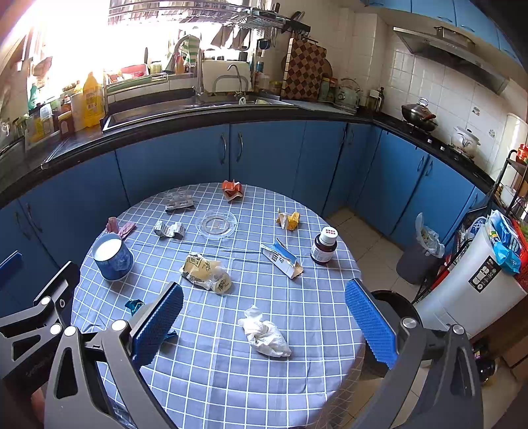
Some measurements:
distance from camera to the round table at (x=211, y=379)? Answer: 20.8 cm
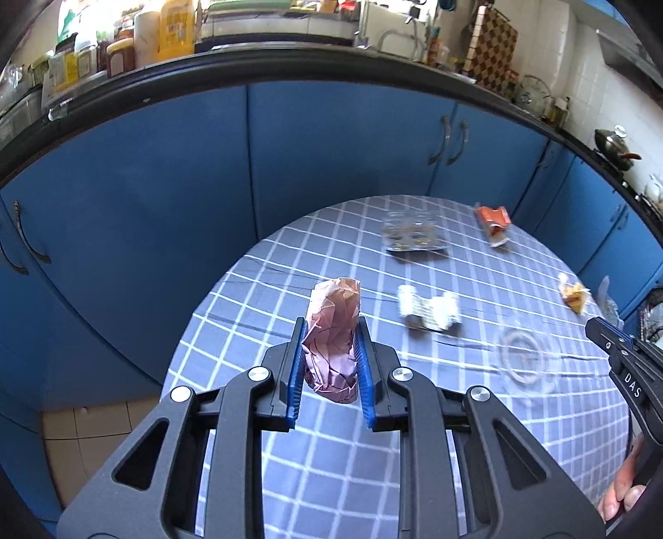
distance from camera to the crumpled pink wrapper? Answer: 9.8 cm
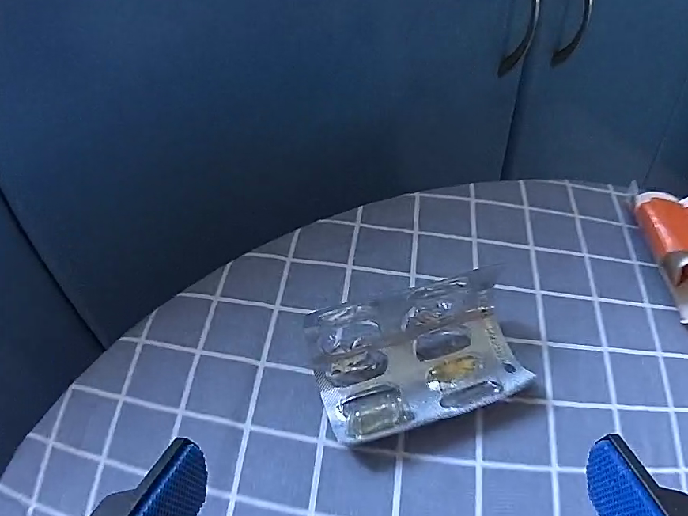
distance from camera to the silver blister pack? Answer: 17.1 cm
